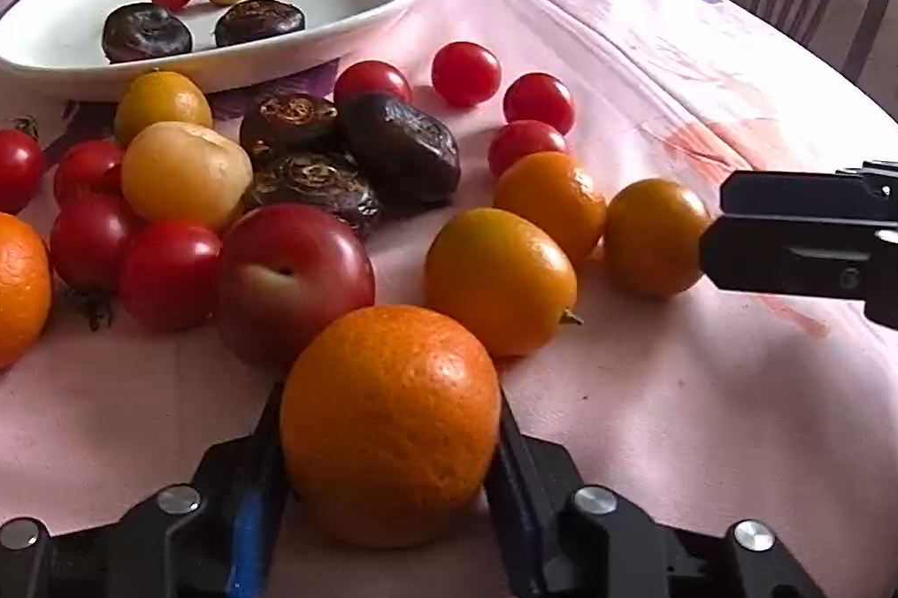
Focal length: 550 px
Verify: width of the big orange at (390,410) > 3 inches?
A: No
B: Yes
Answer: A: No
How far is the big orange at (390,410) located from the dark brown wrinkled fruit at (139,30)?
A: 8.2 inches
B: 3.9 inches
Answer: A: 8.2 inches
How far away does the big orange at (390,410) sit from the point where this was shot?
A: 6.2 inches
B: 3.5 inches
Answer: B: 3.5 inches
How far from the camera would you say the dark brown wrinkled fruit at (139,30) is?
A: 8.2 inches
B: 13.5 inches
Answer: A: 8.2 inches
